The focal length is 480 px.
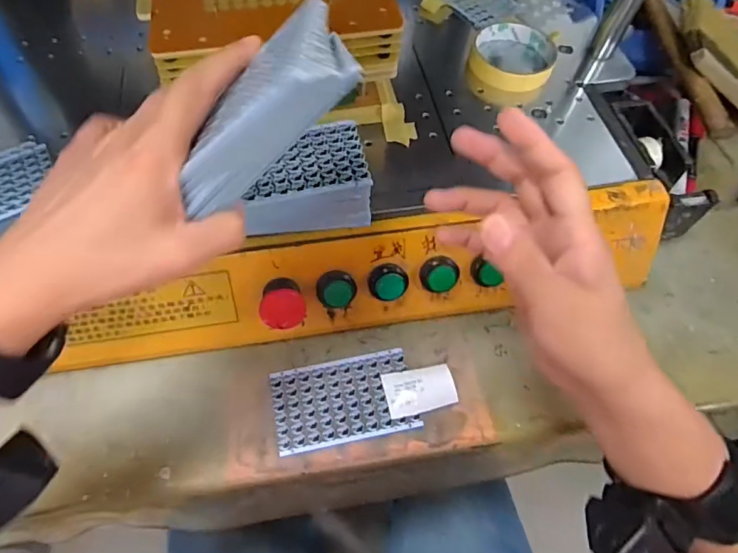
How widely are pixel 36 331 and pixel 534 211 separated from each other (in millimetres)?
254

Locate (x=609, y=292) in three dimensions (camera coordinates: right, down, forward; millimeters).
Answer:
(114, 6, 245)

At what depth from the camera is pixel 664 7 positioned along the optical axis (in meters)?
0.504

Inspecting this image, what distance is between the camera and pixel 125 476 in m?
0.368

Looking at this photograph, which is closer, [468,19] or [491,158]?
[491,158]

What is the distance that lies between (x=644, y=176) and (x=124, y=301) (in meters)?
0.442

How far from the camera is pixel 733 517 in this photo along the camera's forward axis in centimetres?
29.3

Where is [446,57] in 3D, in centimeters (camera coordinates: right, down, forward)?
(7.7, -22.4, 47.8)

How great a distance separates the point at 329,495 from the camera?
0.392 m

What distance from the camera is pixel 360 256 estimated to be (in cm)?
38.8

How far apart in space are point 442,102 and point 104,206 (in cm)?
34.1

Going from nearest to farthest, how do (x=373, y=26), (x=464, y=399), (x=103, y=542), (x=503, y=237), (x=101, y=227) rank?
(x=101, y=227)
(x=503, y=237)
(x=373, y=26)
(x=464, y=399)
(x=103, y=542)

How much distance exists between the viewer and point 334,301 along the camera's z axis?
0.394 metres

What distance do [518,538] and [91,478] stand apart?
1.508 ft

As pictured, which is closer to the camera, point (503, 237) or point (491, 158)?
point (503, 237)

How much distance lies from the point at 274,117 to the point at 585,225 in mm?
163

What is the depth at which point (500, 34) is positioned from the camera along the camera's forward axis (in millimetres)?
493

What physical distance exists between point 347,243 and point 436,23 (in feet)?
0.963

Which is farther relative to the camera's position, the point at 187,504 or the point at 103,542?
the point at 103,542

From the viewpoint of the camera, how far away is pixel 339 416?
1.308 ft

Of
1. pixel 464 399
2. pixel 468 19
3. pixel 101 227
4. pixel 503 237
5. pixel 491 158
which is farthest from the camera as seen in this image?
pixel 468 19

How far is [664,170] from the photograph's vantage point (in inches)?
18.21

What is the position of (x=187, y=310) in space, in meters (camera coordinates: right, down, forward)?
(-0.147, 0.026, 0.384)
